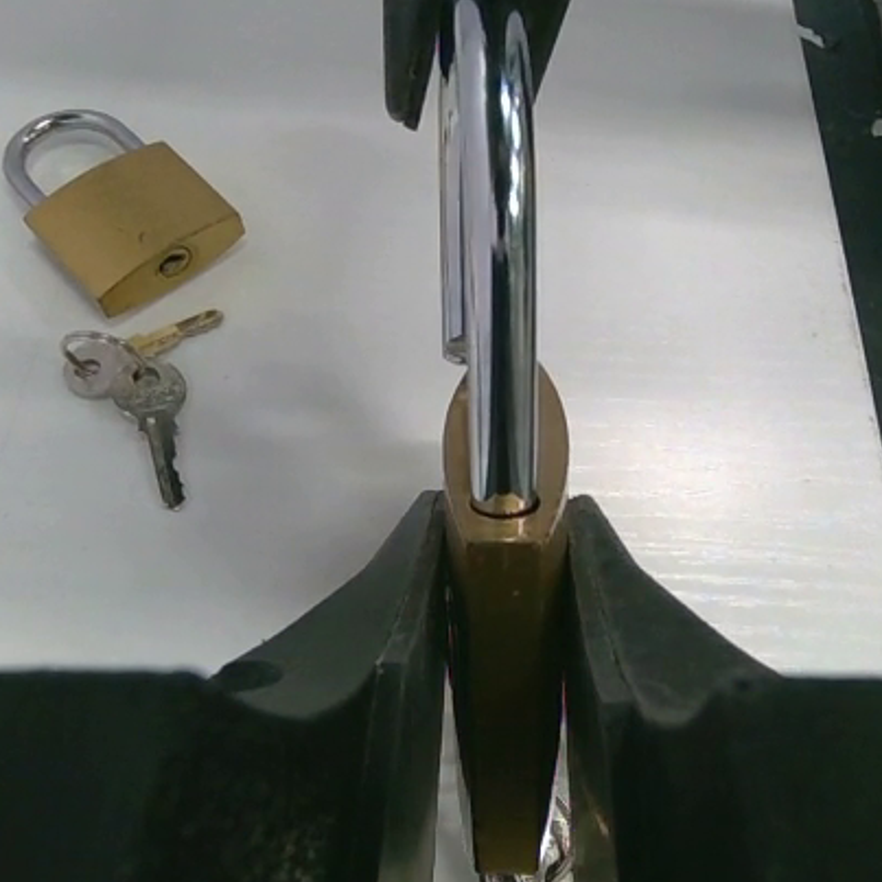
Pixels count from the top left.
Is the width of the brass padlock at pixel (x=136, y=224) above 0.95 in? yep
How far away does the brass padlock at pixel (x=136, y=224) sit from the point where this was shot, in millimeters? It's roughly 186 mm from the lens.
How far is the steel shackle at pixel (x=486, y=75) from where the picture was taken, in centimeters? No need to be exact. It's roughly 9 cm from the lens.
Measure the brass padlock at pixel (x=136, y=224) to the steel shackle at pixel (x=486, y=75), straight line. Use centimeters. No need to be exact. Estimated: 13 cm.
